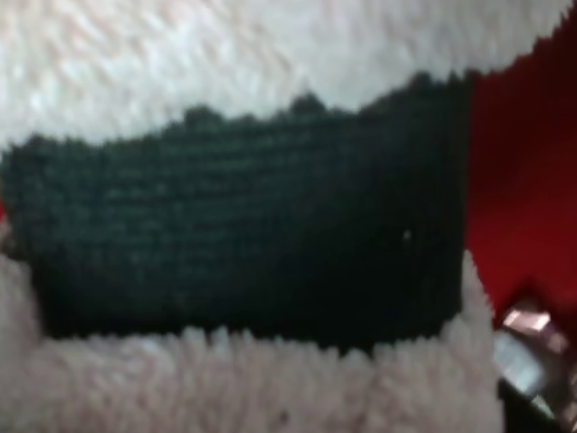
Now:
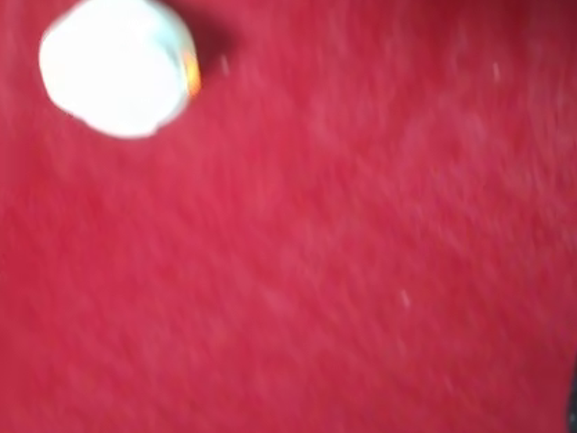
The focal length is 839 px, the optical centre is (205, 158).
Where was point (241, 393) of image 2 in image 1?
out of view
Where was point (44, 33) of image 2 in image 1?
out of view
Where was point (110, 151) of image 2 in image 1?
out of view
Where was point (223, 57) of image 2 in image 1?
out of view
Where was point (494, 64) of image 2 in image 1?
out of view
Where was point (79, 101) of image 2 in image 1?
out of view
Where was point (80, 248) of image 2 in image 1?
out of view
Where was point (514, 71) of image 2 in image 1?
out of view
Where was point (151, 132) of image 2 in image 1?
out of view
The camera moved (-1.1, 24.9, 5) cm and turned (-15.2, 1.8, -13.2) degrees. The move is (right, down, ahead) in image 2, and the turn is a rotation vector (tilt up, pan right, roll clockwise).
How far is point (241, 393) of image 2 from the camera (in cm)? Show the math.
Match in image 1: out of view, so can't triangulate
Estimated depth ≈ 34.1 cm
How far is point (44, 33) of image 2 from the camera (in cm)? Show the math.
Match in image 1: out of view, so can't triangulate
Estimated depth ≈ 29.7 cm
